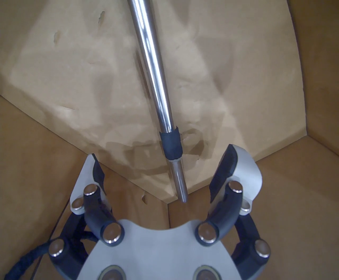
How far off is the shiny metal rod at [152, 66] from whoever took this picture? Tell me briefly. Maybe 87 millimetres.
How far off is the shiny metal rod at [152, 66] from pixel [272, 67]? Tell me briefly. Around 99 millimetres, point to point.
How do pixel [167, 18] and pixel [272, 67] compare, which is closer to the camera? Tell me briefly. That would be pixel [167, 18].
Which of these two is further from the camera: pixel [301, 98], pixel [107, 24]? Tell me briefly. That would be pixel [301, 98].
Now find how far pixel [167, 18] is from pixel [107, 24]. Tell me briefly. It's about 40 millimetres.
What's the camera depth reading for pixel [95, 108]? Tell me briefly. The camera is 112 millimetres from pixel [95, 108].
